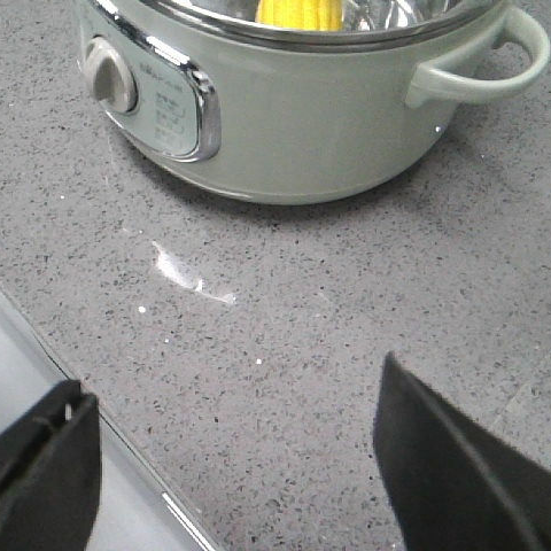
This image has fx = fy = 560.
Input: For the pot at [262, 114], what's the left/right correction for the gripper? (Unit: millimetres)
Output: 14 millimetres right
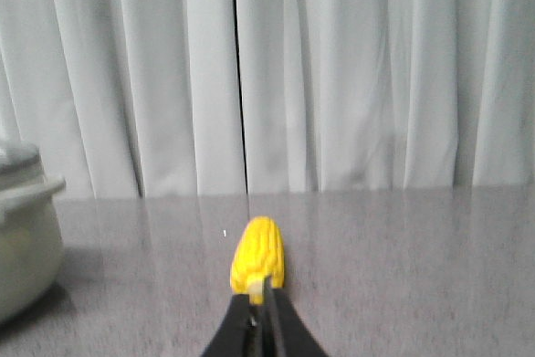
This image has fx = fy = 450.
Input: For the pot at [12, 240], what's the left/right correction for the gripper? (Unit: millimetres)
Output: 209 millimetres left
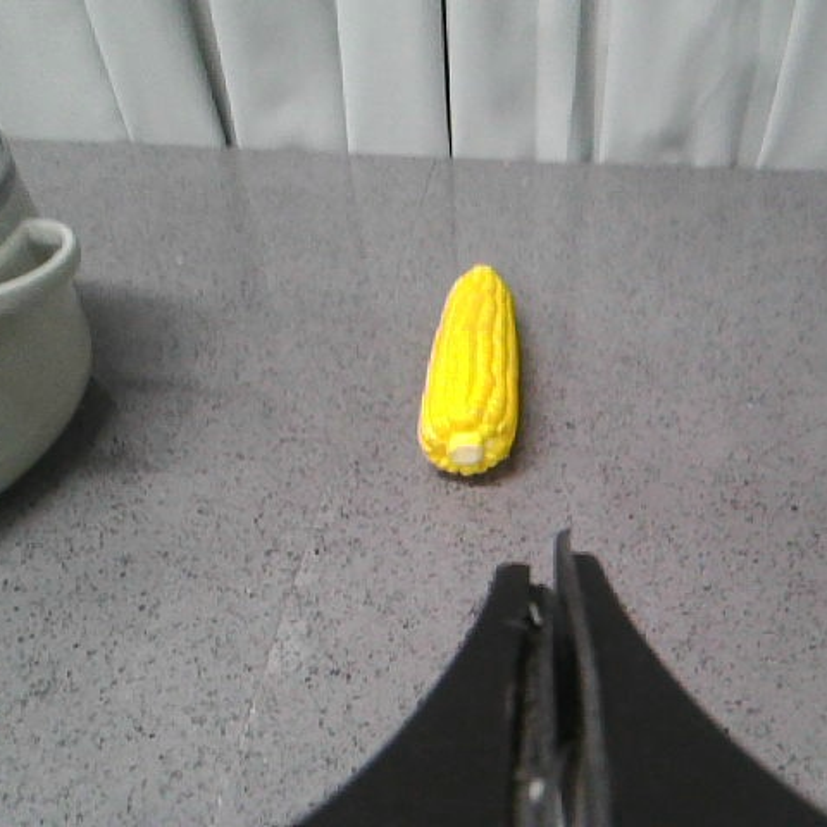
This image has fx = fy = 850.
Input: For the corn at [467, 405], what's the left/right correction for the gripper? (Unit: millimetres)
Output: 38 millimetres left
